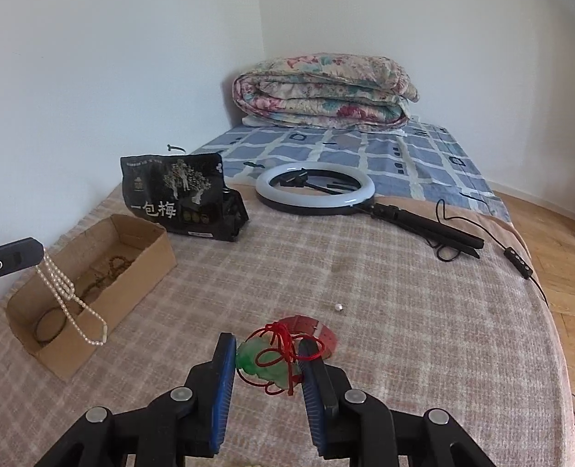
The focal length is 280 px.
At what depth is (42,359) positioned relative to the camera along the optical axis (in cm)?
20.0

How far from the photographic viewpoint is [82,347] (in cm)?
25.4

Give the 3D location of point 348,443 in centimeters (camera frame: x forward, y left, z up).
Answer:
(5.7, -1.7, -5.4)

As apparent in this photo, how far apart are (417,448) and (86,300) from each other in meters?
0.444

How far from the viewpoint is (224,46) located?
103.2cm

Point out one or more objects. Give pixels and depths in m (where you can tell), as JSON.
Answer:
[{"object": "limp pearl strand", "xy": [70, 295]}, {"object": "light jade pendant", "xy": [261, 362], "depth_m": 0.104}, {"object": "box", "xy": [151, 265], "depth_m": 0.355}]

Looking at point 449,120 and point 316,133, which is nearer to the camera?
point 316,133

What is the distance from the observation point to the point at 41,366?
0.244 metres

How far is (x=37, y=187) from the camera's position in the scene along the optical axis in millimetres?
434

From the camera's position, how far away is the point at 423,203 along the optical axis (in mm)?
542

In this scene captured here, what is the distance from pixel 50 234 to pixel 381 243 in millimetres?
693

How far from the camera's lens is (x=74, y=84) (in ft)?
1.514

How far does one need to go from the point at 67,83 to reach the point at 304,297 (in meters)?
0.697

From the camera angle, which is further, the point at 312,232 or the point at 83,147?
the point at 83,147

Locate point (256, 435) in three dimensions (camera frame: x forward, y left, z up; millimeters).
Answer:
(207, 25, -181)

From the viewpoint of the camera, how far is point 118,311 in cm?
30.7

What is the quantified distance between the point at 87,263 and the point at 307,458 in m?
0.453

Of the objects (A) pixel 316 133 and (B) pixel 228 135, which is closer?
(A) pixel 316 133
